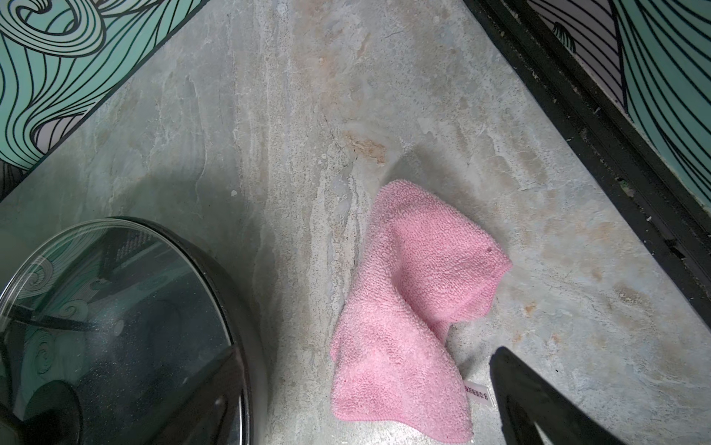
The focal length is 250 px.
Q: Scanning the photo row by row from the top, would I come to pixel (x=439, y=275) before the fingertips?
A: Yes.
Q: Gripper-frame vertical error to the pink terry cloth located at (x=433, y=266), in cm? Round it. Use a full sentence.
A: The gripper's vertical error to the pink terry cloth located at (x=433, y=266), expressed in its own frame, is 4 centimeters down.
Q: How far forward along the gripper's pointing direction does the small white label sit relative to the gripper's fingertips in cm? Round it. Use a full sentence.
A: The small white label lies ahead of the gripper tips, along the gripper axis, by 7 centimeters.
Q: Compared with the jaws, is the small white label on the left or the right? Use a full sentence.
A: To reach the small white label, the hand has to go right.
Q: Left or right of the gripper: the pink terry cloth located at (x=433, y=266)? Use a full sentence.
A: The lateral correction needed for the pink terry cloth is to the right.
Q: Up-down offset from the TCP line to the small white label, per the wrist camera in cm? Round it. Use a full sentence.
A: The TCP, moving up or down in the tool frame to center on the small white label, needs to go 13 centimeters down.
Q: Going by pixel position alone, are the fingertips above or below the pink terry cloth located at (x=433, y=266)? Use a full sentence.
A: The fingertips appear below the pink terry cloth located at (x=433, y=266) in the photo.
